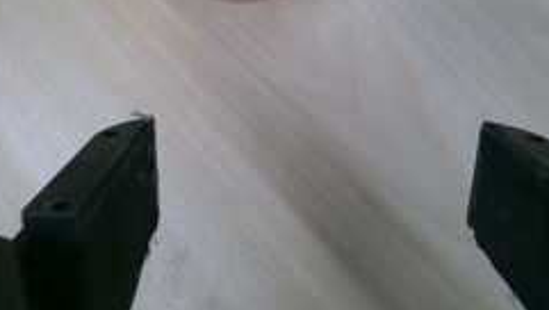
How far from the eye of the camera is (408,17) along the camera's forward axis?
6.21 inches

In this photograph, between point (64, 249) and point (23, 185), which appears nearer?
point (64, 249)

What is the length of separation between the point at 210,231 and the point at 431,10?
3.97 inches

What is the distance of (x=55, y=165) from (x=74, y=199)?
11.0 cm

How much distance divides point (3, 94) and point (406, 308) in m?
0.152

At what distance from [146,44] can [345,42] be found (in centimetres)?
6.7

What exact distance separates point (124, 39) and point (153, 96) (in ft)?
0.075

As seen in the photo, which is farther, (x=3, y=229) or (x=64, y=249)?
(x=3, y=229)

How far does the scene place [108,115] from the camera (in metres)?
0.166

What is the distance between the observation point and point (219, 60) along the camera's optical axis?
0.534 ft

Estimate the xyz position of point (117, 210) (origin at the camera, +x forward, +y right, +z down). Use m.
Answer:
(0.076, -0.024, 0.008)

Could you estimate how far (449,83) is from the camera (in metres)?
0.156

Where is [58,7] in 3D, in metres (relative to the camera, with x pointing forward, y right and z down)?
(0.169, -0.076, -0.052)

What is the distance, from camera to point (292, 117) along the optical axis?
0.160 metres

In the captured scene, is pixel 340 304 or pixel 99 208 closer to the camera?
pixel 99 208

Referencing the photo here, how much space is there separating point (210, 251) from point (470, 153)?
3.44 inches

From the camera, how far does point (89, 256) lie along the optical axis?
6.7 centimetres

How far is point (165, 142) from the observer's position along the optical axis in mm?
164

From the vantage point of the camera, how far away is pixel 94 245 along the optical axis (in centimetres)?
6.8

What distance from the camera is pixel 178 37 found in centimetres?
16.4

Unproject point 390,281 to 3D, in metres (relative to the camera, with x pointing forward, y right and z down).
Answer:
(0.157, 0.036, 0.039)
